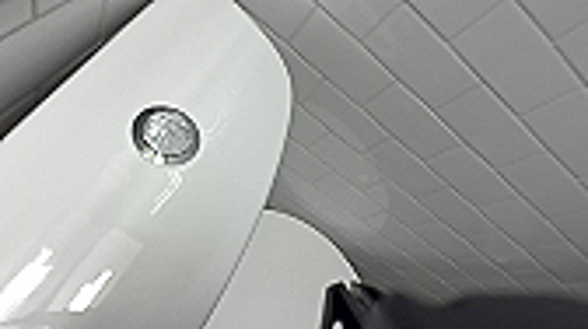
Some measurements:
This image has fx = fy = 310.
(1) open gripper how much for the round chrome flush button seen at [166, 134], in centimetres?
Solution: 5.2 centimetres.
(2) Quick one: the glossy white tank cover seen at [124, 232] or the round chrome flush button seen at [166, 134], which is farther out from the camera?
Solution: The round chrome flush button.
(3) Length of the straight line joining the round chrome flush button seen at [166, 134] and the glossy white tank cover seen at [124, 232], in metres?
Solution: 0.090 metres.
